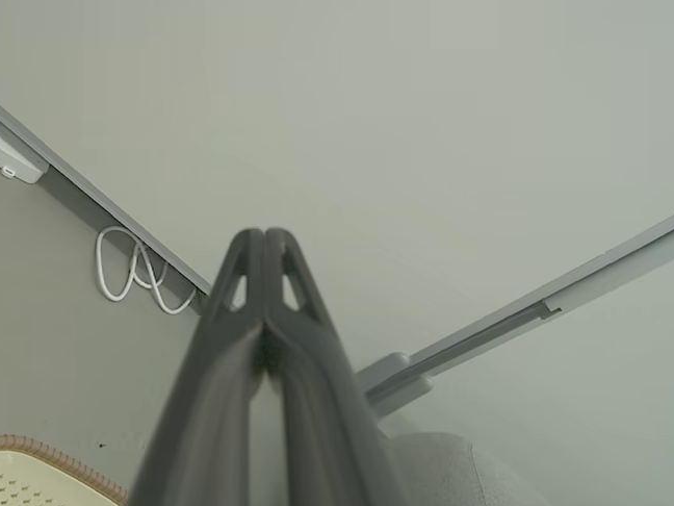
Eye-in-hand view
distance from camera to the basket near 13,500 - 43.5 centimeters
lens-to-point 614,388 distance - 104.6 centimeters
point 110,397 depth - 68.4 centimeters
point 519,463 depth - 118.3 centimeters
